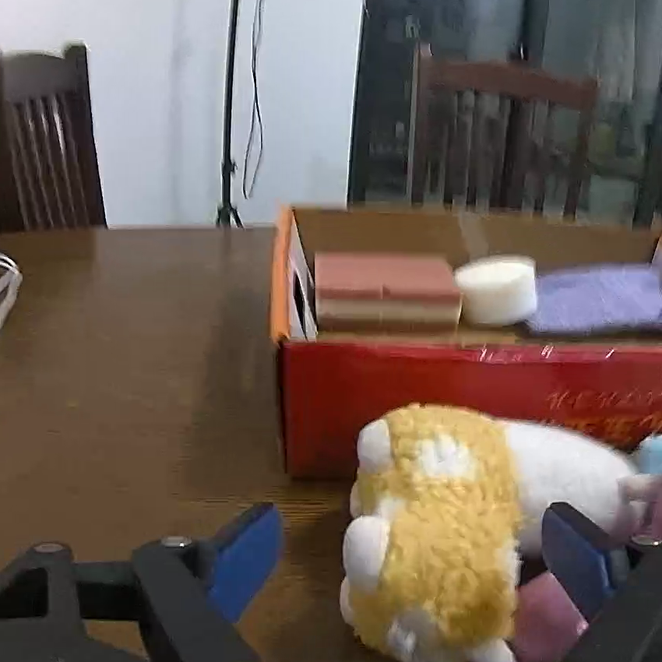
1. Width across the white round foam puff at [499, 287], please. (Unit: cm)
5 cm
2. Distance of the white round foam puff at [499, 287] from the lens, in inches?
16 in
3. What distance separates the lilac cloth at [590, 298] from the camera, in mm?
415 mm
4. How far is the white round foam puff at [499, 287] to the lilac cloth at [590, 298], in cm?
7 cm
